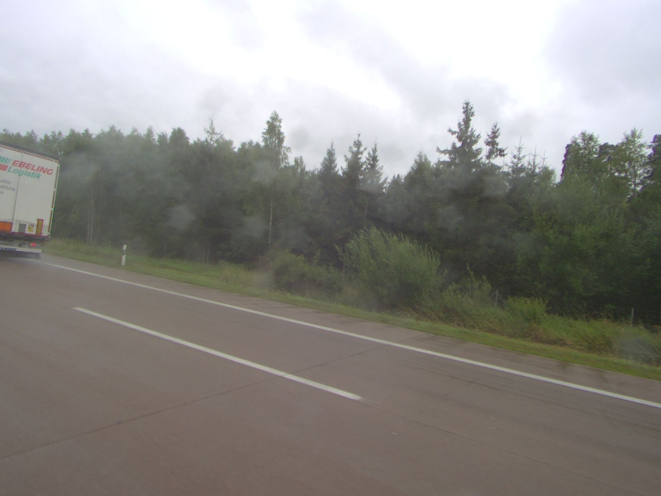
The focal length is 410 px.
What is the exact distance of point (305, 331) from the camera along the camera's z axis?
8.58 m

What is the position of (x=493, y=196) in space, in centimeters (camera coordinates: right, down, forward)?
(969, -292, 2462)

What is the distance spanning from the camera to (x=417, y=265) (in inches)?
729

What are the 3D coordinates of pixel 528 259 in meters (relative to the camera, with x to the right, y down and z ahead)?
(10.25, 0.60, 21.38)

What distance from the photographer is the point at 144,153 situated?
45.9 metres

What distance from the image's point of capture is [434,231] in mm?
23690

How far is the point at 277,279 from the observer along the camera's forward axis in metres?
22.5

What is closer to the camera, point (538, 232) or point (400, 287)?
point (400, 287)

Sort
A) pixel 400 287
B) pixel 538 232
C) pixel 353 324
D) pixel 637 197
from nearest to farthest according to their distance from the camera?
pixel 353 324
pixel 400 287
pixel 538 232
pixel 637 197

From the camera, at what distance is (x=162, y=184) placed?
41810 mm

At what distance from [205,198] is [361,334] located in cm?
3078

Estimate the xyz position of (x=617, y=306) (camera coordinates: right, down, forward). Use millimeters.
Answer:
(15580, 3034, 22457)

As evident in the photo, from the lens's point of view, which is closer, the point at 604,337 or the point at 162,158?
the point at 604,337

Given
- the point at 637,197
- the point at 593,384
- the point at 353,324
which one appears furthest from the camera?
the point at 637,197

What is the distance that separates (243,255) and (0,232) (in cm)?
2836

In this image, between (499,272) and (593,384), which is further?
(499,272)

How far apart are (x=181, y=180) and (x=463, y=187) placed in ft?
88.4

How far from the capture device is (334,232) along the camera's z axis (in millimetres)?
28477

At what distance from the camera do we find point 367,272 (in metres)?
17.9

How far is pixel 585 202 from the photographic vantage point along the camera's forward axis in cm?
2056

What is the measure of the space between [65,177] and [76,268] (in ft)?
10.6

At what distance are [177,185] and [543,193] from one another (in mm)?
31393

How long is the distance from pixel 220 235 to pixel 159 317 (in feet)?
94.2
